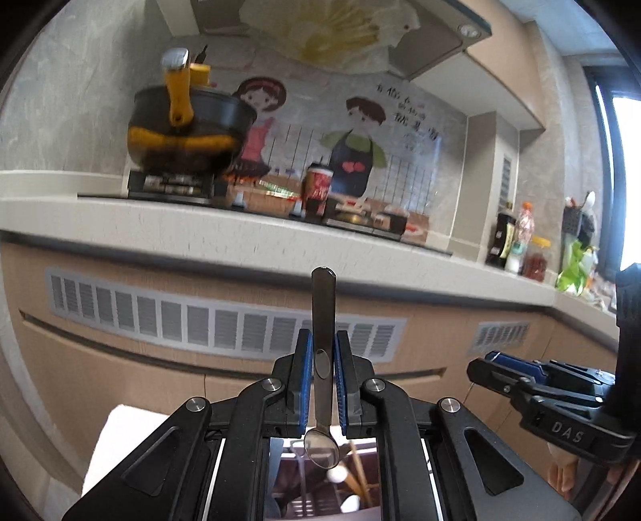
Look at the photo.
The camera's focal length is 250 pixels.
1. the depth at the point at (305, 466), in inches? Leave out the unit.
8.3
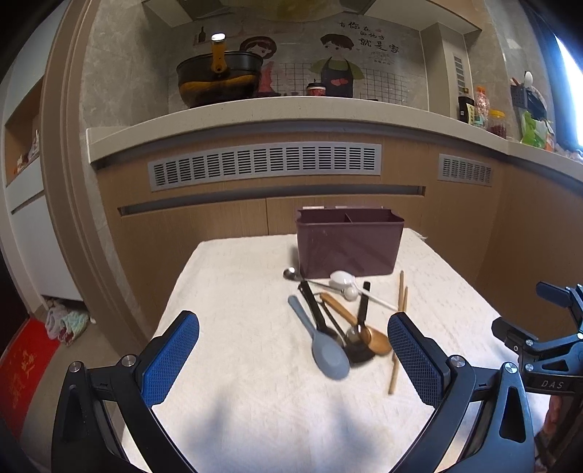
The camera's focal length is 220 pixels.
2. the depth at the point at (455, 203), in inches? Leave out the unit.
22.0
